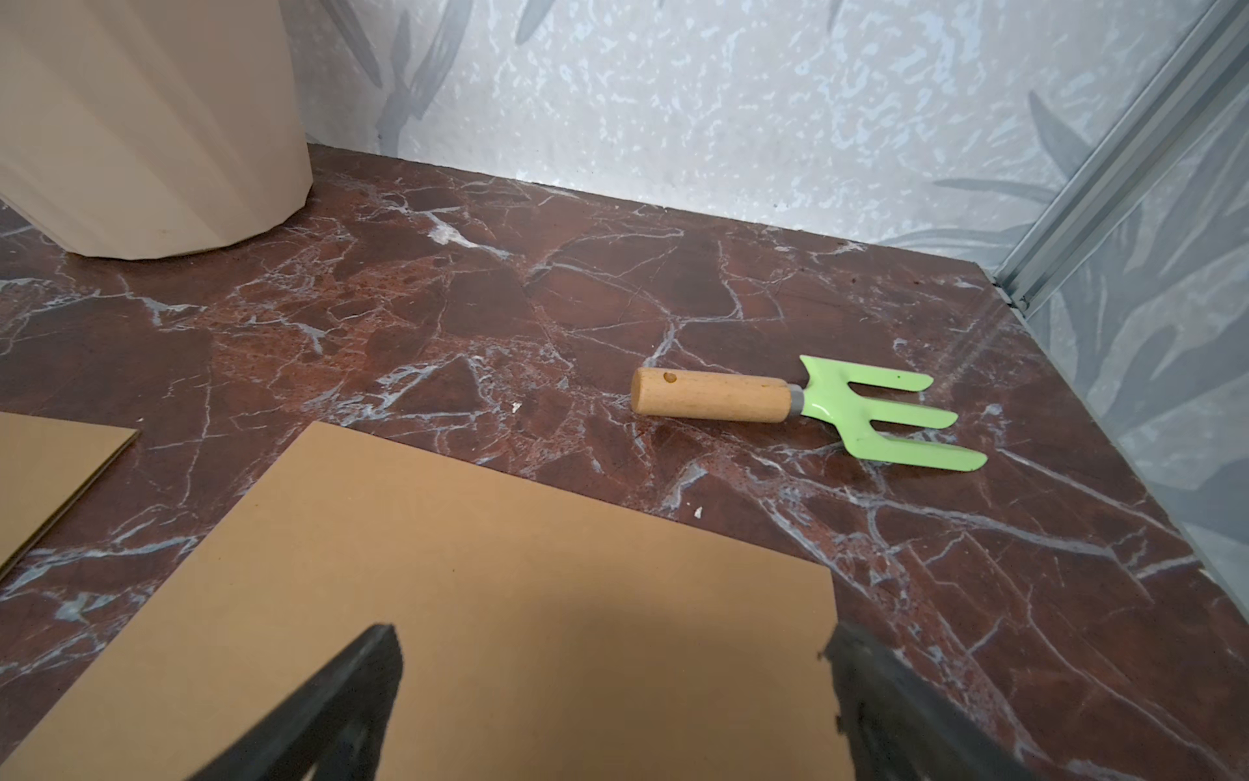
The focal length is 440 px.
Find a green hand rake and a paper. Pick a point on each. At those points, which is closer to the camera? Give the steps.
Green hand rake: at (670, 392), depth: about 21.5 cm
Paper: at (613, 641), depth: about 16.0 cm
Depths: 16.0 < 21.5
Closer: paper
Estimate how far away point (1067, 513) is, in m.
0.221
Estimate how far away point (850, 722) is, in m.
0.087
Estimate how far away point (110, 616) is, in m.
0.150
